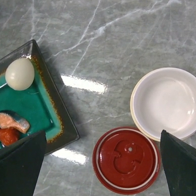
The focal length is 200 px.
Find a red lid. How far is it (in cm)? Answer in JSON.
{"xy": [126, 160], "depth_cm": 35.7}
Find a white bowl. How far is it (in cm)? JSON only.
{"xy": [168, 102], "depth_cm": 33.5}
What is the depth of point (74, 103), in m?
0.38
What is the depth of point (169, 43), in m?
0.35
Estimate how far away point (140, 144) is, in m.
0.35
